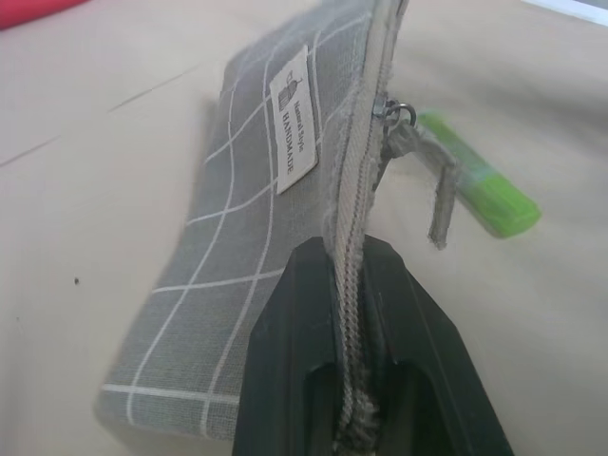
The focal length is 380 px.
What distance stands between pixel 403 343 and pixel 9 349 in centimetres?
18.5

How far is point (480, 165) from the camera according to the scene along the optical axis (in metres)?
0.220

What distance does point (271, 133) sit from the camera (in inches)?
6.12

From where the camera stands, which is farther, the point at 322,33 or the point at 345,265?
the point at 322,33

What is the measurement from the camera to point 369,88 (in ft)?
0.281

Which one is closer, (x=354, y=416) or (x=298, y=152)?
(x=354, y=416)

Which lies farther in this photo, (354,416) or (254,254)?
(254,254)

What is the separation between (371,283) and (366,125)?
0.116 ft

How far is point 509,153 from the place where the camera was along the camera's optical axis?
0.229m

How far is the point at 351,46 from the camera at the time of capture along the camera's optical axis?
113 mm

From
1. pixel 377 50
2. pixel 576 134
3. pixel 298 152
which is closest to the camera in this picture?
pixel 377 50

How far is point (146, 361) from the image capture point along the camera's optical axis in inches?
5.30

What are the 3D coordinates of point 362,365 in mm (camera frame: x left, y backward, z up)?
(-10, -64, -23)

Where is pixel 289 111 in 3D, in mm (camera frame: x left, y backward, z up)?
(6, -143, 45)

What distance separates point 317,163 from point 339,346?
0.235ft

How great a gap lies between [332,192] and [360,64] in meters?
0.039

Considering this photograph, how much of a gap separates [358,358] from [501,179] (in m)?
0.185

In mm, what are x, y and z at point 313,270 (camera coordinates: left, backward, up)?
(-2, -71, -8)

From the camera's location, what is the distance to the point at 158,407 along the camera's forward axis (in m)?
0.118

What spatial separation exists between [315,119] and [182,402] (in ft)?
0.326

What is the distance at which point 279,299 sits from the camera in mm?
68

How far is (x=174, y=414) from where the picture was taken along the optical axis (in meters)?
0.112

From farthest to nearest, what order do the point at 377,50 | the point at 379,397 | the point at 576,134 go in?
the point at 576,134 → the point at 377,50 → the point at 379,397
